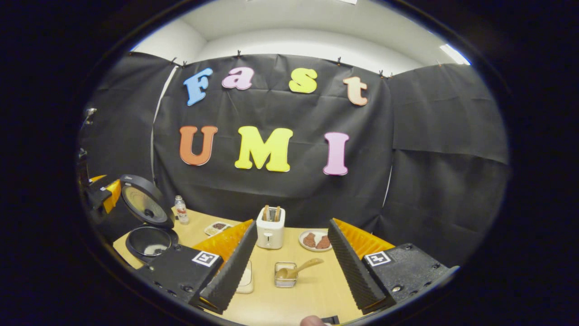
measured distance point (228, 198) to point (287, 157) (cm) ... 51.1
depth at point (271, 120) (cm) ... 93.2
viewer distance to point (226, 248) (cm) ... 8.6
camera-to-point (290, 122) distance (cm) ... 94.1
